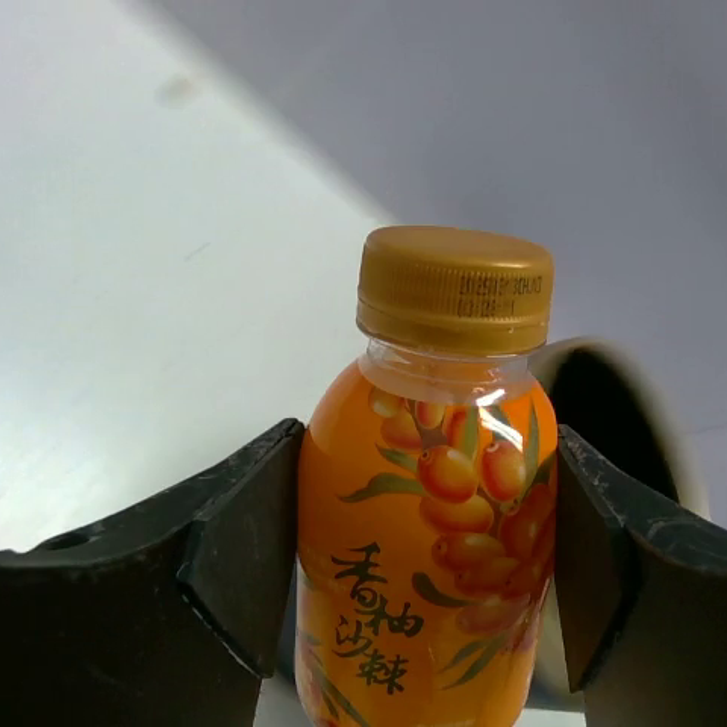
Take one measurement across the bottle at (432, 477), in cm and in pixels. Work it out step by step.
Physical size ≈ 4.5 cm
Edges: (298, 475), (554, 479)
Apparent size = √((554 − 298)² + (479 − 475)²) = 256 px
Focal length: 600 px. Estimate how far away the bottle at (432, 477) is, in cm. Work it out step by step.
Distance = focal length × physical size ÷ apparent size = 600 × 4.5 ÷ 256 = 10.5 cm
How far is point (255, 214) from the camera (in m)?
0.56
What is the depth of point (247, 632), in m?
0.08
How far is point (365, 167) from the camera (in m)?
0.65
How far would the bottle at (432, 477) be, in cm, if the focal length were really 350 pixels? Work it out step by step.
Distance = focal length × physical size ÷ apparent size = 350 × 4.5 ÷ 256 = 6.2 cm
